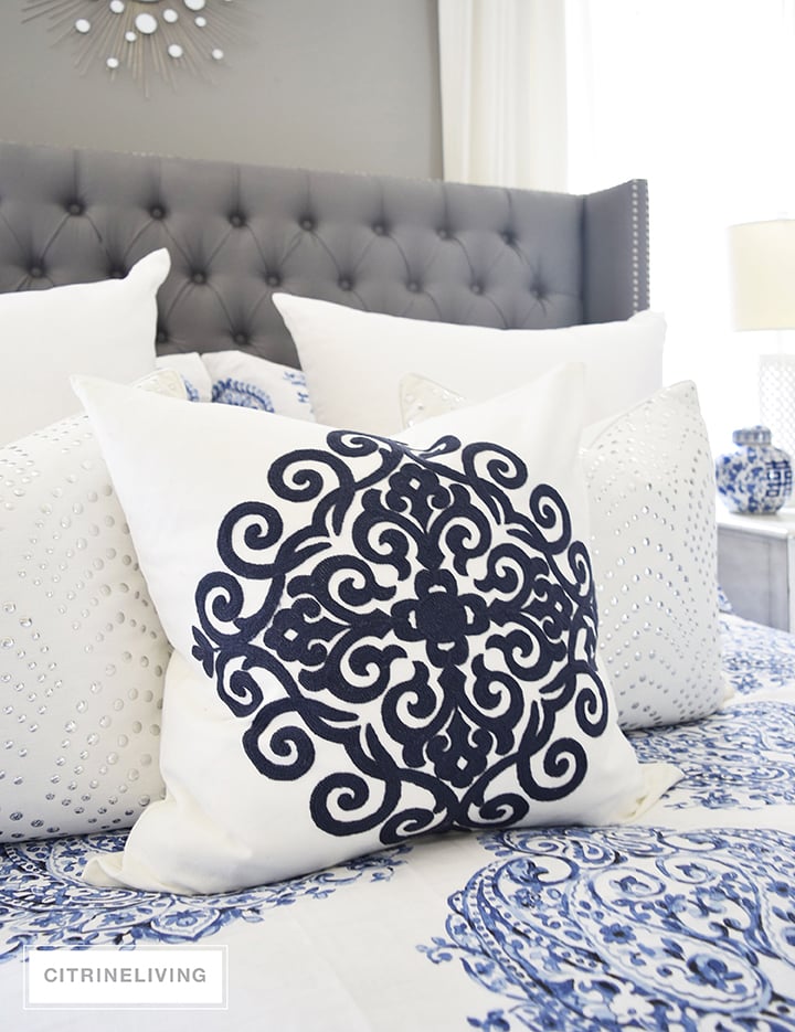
**Question:** Camera distance of the blue and white patterned pillow at (366, 631) in m? Reply in plain English.
**Answer:** The depth is 1.28 metres.

**Question:** Before I do anything, I need to know how wide the blue and white patterned pillow at (366, 631) is. [m] Reply in plain English.
**Answer:** My estimate is 0.42 metres.

